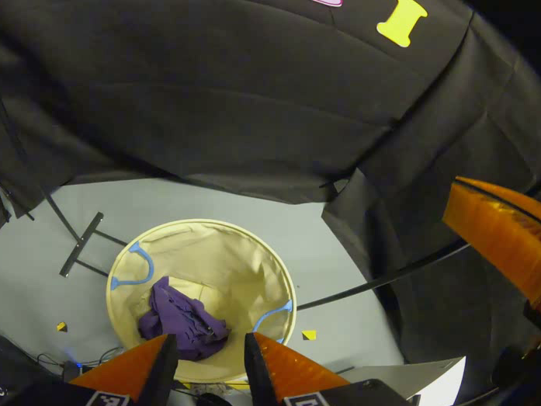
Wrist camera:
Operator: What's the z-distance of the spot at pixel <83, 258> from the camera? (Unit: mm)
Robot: 719 mm, roughly.
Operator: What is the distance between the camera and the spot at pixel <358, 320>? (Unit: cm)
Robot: I'd estimate 98.8 cm.
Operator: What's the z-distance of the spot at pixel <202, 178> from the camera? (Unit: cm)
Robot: Depth: 96.4 cm.
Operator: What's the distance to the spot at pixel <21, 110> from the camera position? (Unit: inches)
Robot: The camera is 17.6 in from the spot at pixel <21, 110>.
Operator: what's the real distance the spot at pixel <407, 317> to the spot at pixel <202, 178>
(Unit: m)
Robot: About 1.172 m apart.
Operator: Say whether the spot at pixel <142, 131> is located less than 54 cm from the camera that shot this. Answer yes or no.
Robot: no
